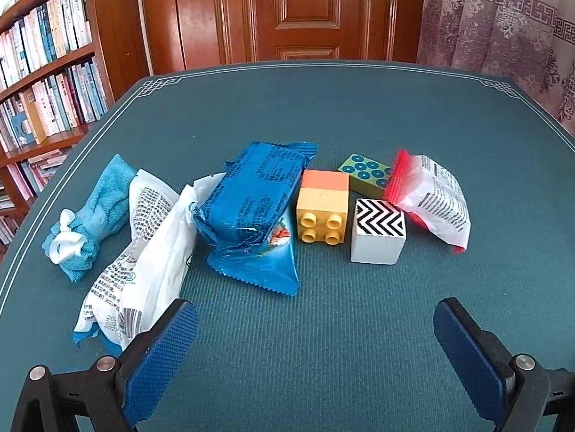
**Question:** Which of the white bag and the yellow brick is at the greater distance from the camera?
**Answer:** yellow brick

**Question:** Could a parallel gripper set to 1.4 centimetres close around the zigzag block near [378, 231]?
**Answer:** no

**Question:** Which has the larger depth value, the dotted green block near [364, 172] or the blue wrapper?
**Answer:** dotted green block

**Question:** Which one's nearer, the green tabletop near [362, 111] or the red-edged packet?
**Answer:** red-edged packet

**Question:** I want to know how far the zigzag block near [378, 231] is from the camera. Measure in centimetres. No need to be exact. Just the number.
**Answer:** 17

